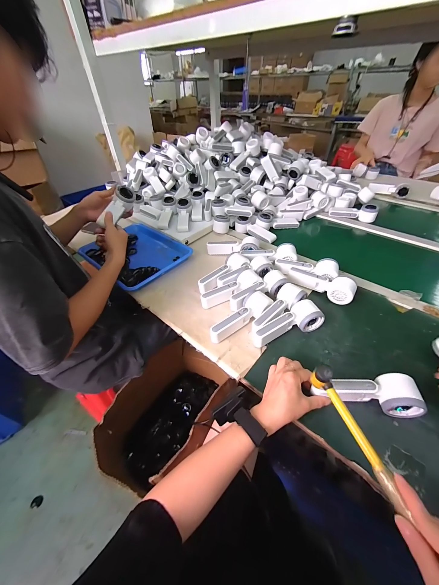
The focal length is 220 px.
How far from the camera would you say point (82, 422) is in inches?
43.67

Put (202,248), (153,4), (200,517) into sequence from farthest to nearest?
(153,4) → (202,248) → (200,517)

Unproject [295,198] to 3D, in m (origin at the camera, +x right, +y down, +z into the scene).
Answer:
(0.314, -0.389, 0.909)

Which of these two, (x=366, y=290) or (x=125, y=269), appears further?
(x=125, y=269)

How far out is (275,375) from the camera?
40.2 centimetres

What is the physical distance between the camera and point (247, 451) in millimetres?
327

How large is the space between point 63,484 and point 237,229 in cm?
122.4

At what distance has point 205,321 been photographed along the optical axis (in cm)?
54.0

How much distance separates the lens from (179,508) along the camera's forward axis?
0.29 metres

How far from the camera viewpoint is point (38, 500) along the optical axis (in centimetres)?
85.3

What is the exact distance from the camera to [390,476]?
266mm

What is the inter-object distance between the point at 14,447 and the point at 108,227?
3.665 feet

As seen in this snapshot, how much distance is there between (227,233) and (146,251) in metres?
0.30

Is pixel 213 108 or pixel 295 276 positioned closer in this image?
pixel 295 276

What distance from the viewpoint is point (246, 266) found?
0.61m

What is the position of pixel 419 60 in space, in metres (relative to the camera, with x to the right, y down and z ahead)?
(1.062, -1.233, 1.166)

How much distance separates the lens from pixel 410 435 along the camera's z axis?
355 millimetres

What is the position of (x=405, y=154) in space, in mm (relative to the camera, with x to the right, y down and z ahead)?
(1139, -846, 1349)

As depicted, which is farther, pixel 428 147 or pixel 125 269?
pixel 428 147

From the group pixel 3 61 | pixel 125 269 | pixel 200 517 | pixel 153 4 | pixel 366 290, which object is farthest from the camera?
pixel 153 4

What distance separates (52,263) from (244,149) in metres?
0.92

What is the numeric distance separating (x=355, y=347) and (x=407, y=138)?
61.90 inches

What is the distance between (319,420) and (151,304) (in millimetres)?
451
